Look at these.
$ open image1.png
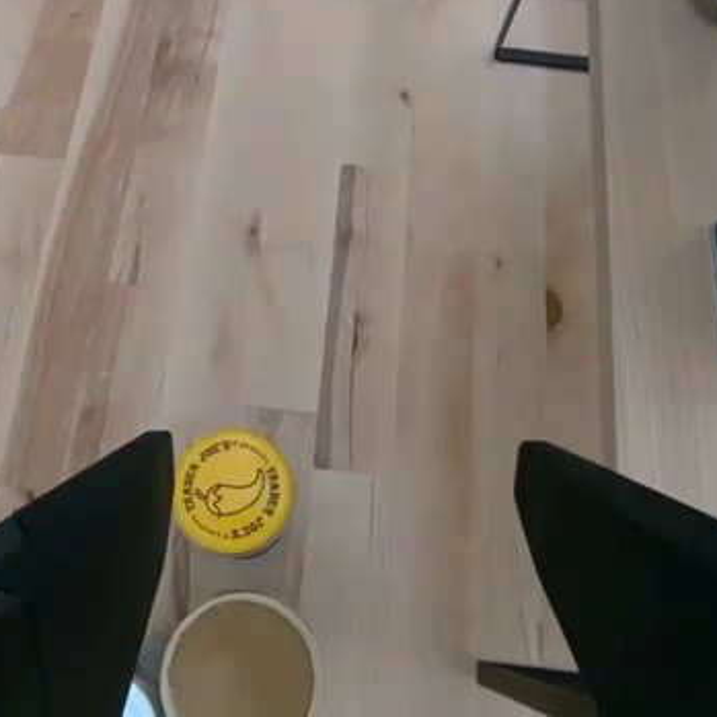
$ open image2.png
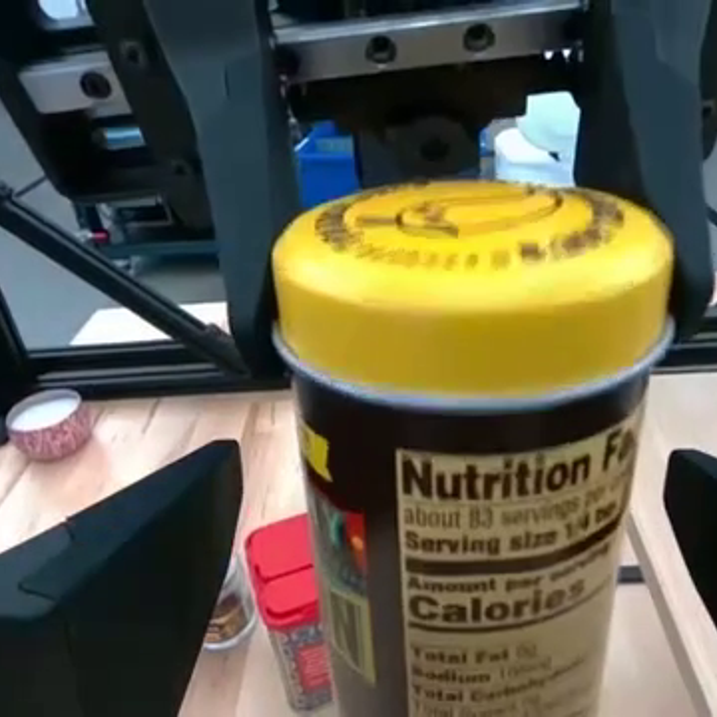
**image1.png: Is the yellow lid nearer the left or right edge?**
left

